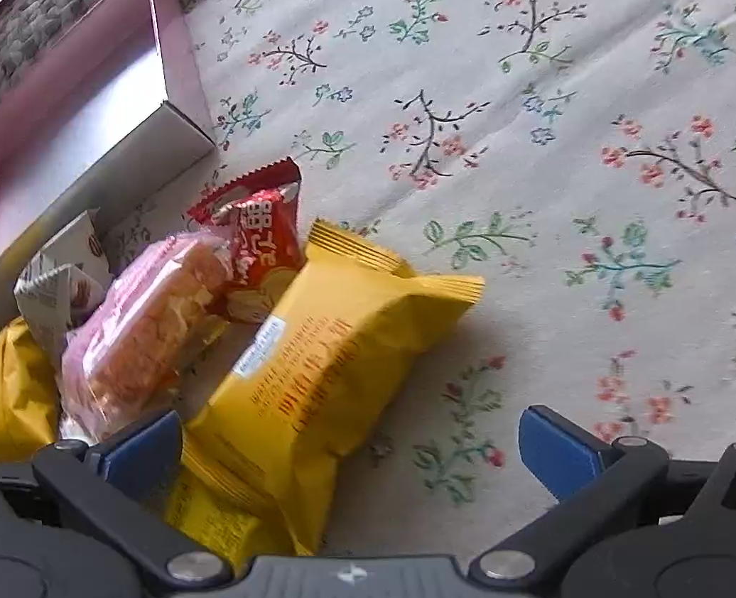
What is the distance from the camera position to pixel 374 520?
0.604ft

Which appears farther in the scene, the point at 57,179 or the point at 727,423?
the point at 57,179

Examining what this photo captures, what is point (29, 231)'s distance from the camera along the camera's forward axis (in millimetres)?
268

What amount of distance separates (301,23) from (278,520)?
0.279m

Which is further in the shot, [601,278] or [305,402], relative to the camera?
[601,278]

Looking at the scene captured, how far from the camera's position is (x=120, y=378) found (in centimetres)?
17.9

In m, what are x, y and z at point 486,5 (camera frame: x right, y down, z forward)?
(0.065, -0.157, 0.248)

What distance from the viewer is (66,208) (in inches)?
10.48

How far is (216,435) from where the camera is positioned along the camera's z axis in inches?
6.71

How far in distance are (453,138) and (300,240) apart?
8.3 cm

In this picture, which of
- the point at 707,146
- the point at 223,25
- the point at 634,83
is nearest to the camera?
the point at 707,146

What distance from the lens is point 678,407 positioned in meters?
0.157

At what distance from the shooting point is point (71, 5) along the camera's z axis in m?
0.352

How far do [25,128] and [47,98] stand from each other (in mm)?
40

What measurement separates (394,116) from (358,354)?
130mm

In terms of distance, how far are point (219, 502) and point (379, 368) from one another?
0.262ft

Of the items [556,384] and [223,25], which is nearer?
[556,384]

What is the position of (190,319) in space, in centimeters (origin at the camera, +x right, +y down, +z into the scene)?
(-7.2, 0.8, 20.5)

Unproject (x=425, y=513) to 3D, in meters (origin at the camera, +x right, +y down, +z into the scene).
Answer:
(0.021, 0.077, 0.178)

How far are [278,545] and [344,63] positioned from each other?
0.783 ft

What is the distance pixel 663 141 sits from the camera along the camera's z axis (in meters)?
0.188

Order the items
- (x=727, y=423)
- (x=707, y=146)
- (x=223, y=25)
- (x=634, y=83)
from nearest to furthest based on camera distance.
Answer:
1. (x=727, y=423)
2. (x=707, y=146)
3. (x=634, y=83)
4. (x=223, y=25)

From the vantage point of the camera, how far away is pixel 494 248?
203mm
